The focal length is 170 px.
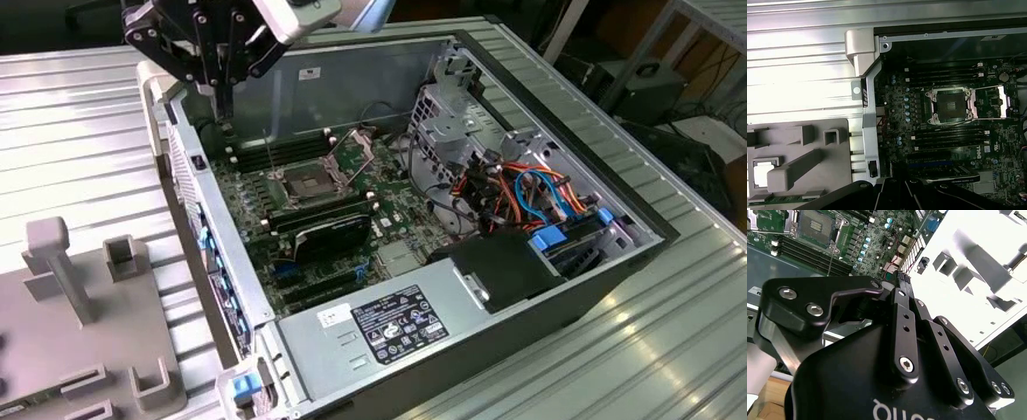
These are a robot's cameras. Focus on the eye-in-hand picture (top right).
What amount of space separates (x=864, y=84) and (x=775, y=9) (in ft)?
1.074

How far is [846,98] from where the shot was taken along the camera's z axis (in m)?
0.374

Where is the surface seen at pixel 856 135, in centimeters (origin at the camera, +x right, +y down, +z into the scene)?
(-6.3, 5.9, 37.2)

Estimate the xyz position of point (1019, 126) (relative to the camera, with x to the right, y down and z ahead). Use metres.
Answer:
(0.273, 0.037, 0.350)

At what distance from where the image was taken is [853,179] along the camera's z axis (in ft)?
1.212

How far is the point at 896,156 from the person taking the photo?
35.4 centimetres

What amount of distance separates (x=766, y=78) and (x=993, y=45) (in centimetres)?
44.8

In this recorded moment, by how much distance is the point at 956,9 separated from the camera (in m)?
0.373

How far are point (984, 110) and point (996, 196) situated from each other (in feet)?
0.584

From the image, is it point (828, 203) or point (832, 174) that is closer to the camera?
point (828, 203)

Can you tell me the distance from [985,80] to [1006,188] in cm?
22.6

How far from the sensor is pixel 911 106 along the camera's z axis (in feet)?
1.163

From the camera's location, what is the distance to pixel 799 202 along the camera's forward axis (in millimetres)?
336

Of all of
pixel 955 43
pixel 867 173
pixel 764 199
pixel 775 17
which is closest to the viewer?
pixel 867 173

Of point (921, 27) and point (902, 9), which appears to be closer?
point (921, 27)

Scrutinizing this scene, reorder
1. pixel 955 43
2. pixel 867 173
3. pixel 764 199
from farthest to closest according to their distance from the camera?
pixel 764 199 → pixel 955 43 → pixel 867 173

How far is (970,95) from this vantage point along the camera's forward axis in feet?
1.141

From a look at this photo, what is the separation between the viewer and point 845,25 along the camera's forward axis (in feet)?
1.232

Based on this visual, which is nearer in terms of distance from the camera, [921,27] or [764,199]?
[921,27]

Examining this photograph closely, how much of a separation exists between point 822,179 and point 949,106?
308mm

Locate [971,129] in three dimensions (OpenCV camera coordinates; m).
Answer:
(0.174, 0.043, 0.353)

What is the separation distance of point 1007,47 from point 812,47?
1.245 feet

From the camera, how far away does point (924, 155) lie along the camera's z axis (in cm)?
35.3
